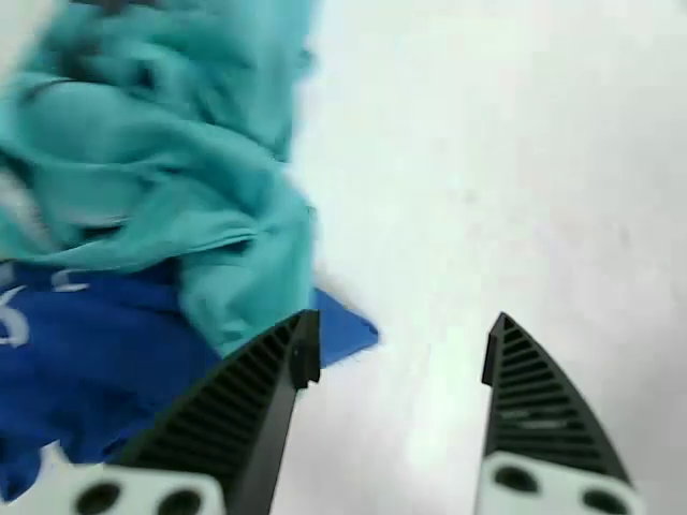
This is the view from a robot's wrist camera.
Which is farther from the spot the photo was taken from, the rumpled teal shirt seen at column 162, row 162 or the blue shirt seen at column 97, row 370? the blue shirt
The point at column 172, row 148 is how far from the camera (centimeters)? 18.9 cm
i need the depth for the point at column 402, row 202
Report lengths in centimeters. 24.3 cm
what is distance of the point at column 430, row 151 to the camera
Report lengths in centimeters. 23.8 cm
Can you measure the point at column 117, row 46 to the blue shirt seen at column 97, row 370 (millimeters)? 143 mm
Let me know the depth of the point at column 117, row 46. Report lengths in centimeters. 19.2 cm
